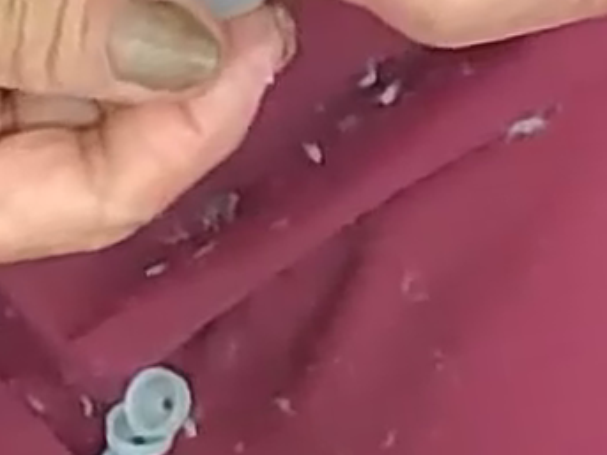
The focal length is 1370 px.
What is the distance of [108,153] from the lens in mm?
221

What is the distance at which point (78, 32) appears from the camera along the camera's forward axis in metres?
0.21

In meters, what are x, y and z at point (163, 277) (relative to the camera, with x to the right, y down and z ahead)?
(-0.031, 0.011, 0.308)

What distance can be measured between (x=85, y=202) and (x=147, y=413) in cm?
13.0

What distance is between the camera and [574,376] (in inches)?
11.63

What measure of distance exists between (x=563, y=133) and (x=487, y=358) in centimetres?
5.3

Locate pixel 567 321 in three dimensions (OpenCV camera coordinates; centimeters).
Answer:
(5.8, 2.1, 29.7)

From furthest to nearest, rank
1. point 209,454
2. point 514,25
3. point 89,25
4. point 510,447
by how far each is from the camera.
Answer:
point 209,454, point 510,447, point 89,25, point 514,25

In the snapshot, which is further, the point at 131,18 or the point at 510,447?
the point at 510,447

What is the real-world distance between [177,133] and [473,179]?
0.339ft

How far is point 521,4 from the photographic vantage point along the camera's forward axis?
17.8 centimetres

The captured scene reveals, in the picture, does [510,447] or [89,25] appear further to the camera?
[510,447]

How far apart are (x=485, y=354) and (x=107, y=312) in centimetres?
8.5

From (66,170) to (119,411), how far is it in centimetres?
13.3

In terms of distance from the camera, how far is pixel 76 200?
0.22m

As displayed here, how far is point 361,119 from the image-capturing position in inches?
12.06

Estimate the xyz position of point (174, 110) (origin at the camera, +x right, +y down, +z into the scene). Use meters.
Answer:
(-0.021, -0.019, 0.219)

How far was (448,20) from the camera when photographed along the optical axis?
0.18 metres

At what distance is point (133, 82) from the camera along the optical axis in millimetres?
211

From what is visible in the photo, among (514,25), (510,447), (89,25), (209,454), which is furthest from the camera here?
(209,454)

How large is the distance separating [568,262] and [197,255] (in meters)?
0.08

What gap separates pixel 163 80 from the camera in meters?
0.21
